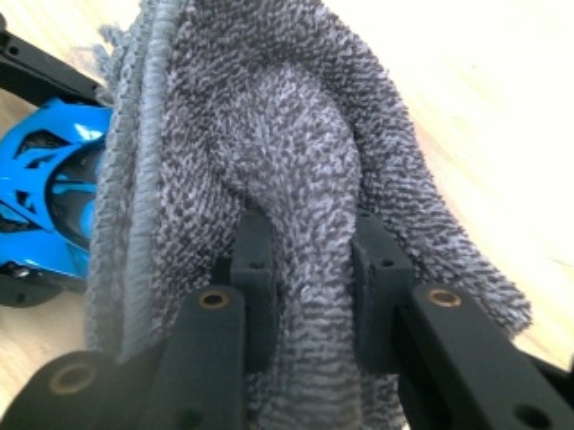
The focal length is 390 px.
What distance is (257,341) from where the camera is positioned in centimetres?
6.8

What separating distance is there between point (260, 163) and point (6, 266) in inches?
3.59

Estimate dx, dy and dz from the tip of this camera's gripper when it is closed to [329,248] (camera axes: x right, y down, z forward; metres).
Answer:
(0.004, 0.000, -0.036)

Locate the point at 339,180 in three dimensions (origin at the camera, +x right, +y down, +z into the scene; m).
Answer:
(0.011, -0.007, 0.082)

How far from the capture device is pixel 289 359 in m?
0.07

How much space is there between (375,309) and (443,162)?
12.2 centimetres

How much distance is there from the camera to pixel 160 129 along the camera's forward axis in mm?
80

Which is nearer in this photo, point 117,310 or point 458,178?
point 117,310

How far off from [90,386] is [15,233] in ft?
0.30

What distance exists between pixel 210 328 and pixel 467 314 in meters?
0.04

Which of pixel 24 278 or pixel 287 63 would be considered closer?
pixel 287 63

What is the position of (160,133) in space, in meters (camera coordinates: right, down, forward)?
(-0.026, -0.017, 0.080)

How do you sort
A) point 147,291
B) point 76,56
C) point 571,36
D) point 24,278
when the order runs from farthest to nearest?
point 571,36 > point 76,56 > point 24,278 > point 147,291

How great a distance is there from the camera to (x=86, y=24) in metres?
0.17

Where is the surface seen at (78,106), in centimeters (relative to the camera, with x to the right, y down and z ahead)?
(-7.5, -3.9, 13.6)

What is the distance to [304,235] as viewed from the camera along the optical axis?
78mm

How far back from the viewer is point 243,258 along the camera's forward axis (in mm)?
70

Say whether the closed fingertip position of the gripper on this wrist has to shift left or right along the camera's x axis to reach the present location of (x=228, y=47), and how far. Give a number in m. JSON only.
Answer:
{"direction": "left", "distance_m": 0.017}

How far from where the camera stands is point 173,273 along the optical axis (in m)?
0.08

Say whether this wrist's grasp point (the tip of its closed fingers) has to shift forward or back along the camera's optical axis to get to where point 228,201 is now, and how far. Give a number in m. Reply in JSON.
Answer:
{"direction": "back", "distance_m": 0.024}

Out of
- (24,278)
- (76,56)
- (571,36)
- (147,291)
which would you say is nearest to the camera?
(147,291)

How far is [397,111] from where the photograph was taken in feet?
0.31

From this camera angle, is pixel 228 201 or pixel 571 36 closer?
pixel 228 201

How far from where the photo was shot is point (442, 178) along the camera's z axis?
6.68 inches

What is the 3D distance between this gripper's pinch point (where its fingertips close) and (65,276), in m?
0.07

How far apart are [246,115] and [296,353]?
0.175 feet

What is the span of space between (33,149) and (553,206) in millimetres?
208
